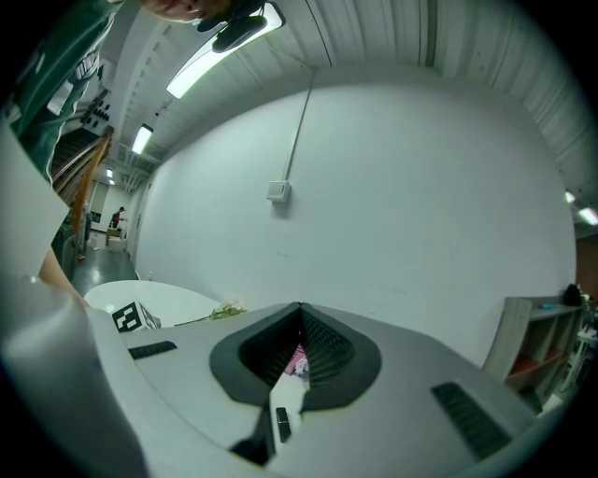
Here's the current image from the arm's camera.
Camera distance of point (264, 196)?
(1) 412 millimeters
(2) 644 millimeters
(2)

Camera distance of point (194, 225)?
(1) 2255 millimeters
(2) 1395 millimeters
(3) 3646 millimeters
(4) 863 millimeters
(4)

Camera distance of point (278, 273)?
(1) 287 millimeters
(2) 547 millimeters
(2)

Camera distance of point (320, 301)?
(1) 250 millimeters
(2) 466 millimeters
(2)

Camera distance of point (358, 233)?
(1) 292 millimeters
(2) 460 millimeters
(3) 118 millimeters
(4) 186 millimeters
(2)

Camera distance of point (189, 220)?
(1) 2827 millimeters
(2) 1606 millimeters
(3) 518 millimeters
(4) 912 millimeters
(4)

